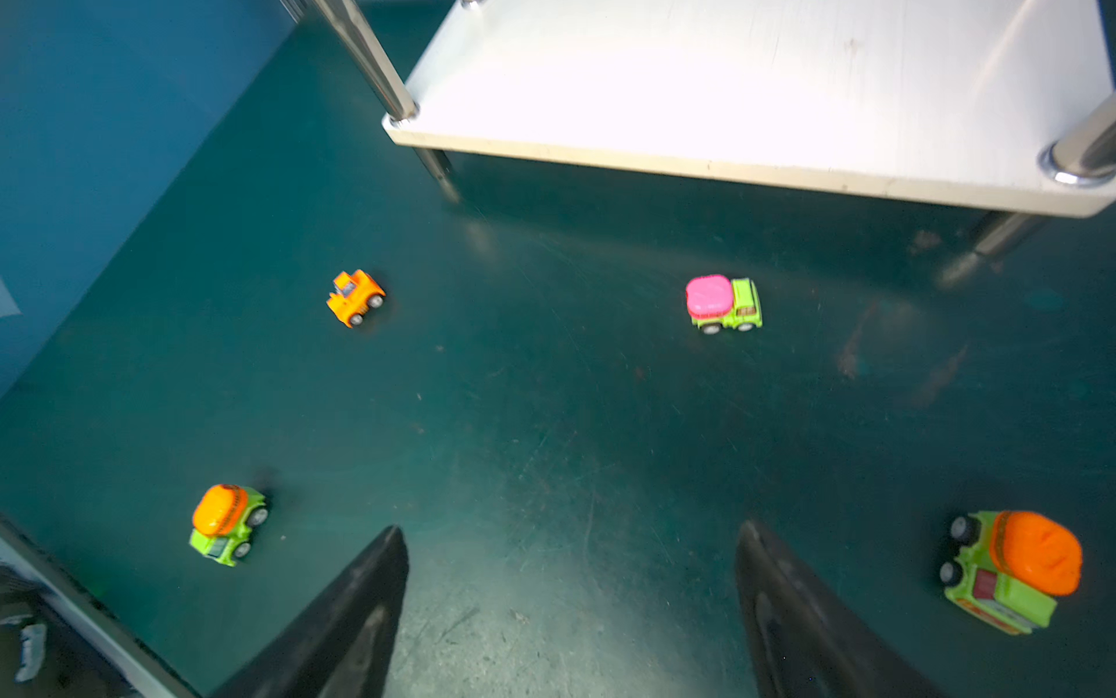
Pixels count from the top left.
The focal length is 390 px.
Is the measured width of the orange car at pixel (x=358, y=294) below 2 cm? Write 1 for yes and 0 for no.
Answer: 0
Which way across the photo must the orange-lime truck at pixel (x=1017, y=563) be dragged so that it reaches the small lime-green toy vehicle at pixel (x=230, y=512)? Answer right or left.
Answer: Left.
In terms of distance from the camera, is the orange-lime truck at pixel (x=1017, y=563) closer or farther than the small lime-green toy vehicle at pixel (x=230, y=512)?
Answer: Closer.
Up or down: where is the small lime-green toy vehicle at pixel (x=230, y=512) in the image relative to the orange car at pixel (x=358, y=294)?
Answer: Down.
